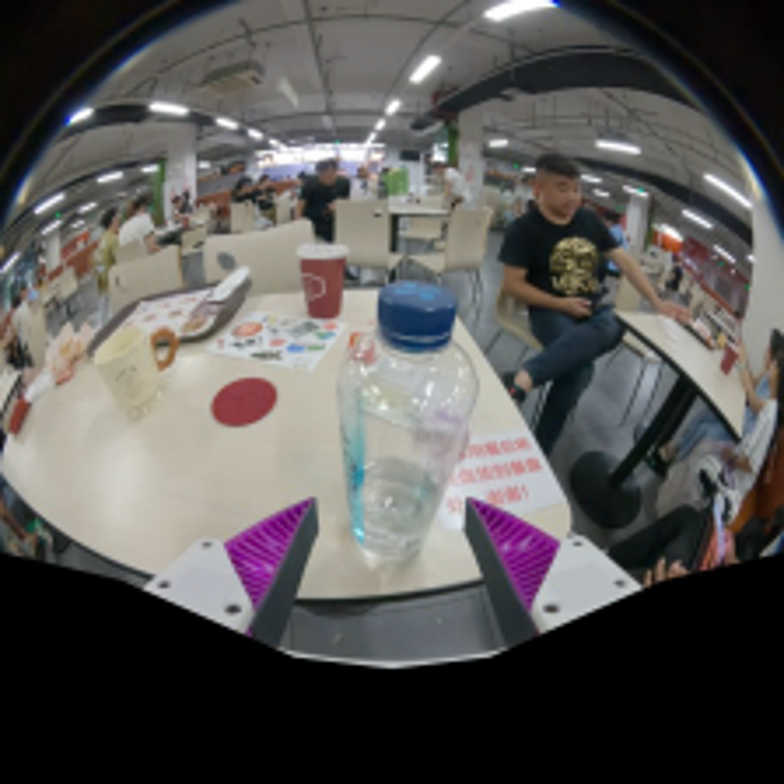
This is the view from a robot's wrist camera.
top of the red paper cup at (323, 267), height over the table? around 4.7 inches
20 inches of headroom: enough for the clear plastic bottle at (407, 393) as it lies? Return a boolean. true
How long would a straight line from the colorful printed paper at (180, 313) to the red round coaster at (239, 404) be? around 15.1 inches
